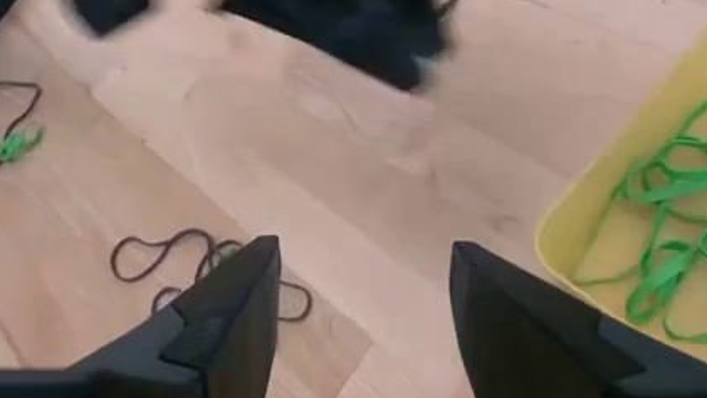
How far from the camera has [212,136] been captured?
16.37 inches

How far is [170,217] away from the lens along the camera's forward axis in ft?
1.332

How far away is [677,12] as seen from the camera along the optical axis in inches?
12.81

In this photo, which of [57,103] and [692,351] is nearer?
[692,351]

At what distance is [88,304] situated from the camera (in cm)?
40.6

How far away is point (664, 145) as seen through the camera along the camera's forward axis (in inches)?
11.71

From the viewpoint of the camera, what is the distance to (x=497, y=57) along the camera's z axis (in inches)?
14.00

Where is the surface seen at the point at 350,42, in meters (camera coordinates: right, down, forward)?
(-0.001, -0.054, 0.186)

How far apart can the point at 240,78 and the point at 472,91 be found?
0.183 metres

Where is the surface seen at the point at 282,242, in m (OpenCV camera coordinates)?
(-0.048, 0.029, 0.368)

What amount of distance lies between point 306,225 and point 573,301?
29.1 cm

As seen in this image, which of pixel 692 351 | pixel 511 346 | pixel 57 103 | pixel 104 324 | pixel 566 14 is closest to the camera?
pixel 511 346

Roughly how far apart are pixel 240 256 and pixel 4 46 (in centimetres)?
61.2

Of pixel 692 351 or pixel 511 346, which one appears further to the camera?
pixel 692 351

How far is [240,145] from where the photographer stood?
1.327ft

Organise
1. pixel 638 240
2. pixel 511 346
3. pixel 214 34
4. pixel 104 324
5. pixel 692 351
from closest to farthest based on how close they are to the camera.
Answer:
pixel 511 346 → pixel 692 351 → pixel 638 240 → pixel 104 324 → pixel 214 34

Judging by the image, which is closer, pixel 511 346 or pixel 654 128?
pixel 511 346

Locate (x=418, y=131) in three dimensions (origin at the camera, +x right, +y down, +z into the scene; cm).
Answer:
(4.2, -4.4, 35.9)

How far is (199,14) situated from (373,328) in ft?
1.026

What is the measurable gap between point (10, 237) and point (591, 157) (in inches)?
18.15

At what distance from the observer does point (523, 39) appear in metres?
0.354

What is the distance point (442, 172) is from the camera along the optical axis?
345 mm

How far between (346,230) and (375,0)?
20.0 centimetres
